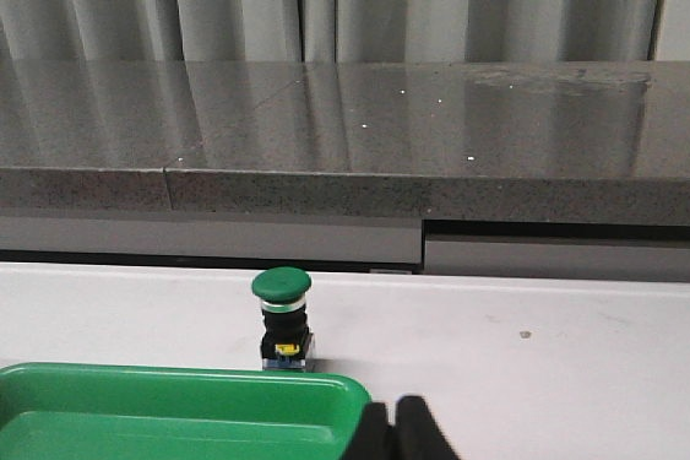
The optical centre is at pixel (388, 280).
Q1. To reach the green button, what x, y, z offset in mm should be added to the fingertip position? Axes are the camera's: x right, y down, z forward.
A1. (-72, -29, 266)

